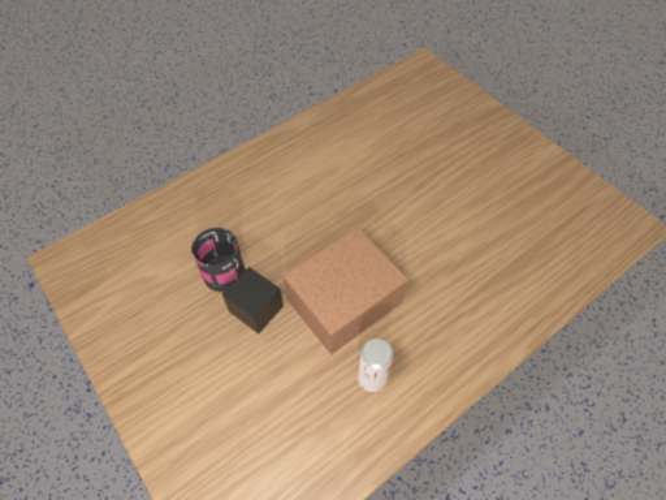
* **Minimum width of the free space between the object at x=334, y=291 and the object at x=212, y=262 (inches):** 4.0 in
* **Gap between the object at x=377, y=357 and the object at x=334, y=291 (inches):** 2.1 in
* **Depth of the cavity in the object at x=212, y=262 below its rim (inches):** 3.9 in
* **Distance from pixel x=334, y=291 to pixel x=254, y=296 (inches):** 5.9 in
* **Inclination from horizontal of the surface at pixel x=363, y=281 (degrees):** 0°
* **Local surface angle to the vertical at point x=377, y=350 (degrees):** 90°
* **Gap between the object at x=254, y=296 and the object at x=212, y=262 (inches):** 0.9 in
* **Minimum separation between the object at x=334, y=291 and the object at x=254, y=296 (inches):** 0.5 in
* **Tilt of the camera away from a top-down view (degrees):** 32°
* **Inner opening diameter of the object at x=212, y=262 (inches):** 3.3 in
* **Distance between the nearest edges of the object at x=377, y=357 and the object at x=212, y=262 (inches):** 11.8 in
